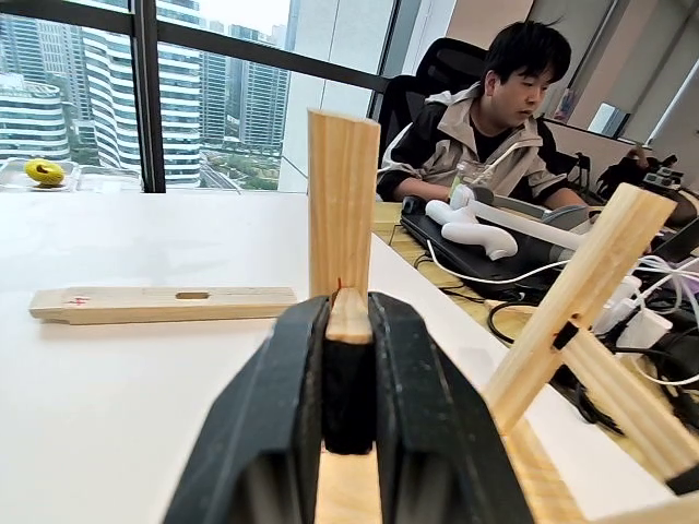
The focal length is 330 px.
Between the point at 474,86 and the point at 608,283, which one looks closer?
the point at 608,283

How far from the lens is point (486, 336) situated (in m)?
0.44

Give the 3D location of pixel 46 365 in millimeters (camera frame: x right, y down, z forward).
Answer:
(-245, 67, 267)

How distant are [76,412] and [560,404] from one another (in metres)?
0.45

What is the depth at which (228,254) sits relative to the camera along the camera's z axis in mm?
458

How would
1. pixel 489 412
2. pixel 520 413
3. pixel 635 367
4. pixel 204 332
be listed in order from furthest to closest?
pixel 635 367 → pixel 204 332 → pixel 520 413 → pixel 489 412

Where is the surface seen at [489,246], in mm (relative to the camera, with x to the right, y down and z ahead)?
(254, -65, 596)

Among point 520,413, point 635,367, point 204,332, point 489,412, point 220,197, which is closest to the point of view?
point 489,412

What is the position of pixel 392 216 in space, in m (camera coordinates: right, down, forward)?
(0.098, -0.147, 0.741)

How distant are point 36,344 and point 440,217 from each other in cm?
62.9

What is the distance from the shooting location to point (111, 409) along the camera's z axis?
250mm

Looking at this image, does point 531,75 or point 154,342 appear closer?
point 154,342

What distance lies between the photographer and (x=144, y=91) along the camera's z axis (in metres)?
1.21

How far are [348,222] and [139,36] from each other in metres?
1.46

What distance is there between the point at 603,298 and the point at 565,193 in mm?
1131

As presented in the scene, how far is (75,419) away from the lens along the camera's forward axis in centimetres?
23.8

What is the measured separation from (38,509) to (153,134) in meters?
1.44

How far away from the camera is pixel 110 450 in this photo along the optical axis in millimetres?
228

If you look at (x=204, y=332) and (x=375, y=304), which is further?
(x=204, y=332)

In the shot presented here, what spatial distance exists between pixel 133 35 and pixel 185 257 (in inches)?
46.20

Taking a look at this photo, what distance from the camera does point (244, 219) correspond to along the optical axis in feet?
1.82

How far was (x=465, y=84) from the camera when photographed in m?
1.21

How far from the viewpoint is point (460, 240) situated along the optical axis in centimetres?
61.9
